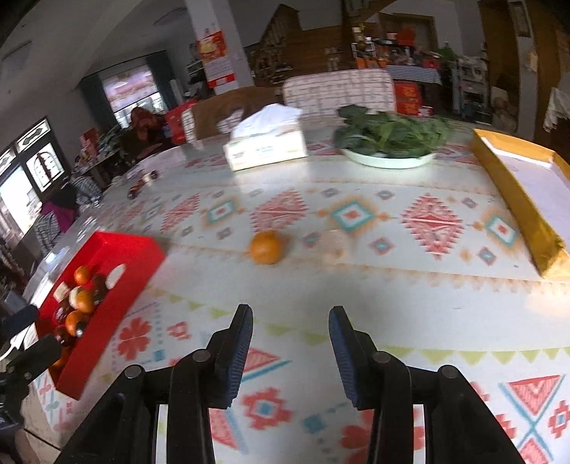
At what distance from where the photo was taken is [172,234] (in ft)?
1.06

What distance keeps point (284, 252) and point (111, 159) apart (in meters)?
4.04

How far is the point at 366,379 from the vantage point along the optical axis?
64mm

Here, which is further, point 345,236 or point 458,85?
point 458,85

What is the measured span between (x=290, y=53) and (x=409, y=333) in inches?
164.12

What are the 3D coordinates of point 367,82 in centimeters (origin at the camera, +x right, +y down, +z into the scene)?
(29.0, -54.3, 68.8)

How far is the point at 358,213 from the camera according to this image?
0.26 metres

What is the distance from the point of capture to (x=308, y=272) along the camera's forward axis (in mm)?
209

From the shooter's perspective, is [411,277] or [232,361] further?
[411,277]

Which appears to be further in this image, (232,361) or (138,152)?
(138,152)

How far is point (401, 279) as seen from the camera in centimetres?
17.8

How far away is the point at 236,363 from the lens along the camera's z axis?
7.5 cm

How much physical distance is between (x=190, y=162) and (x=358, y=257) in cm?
53.3

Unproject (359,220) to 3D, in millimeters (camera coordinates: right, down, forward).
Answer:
(81, -13, 246)

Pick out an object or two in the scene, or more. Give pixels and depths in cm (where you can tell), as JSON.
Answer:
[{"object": "white tissue box", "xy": [268, 147], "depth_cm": 38.9}, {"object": "empty yellow box", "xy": [523, 208]}]

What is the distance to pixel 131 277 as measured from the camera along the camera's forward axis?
23.3cm

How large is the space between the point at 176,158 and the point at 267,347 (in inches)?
27.40

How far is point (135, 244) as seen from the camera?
296 mm
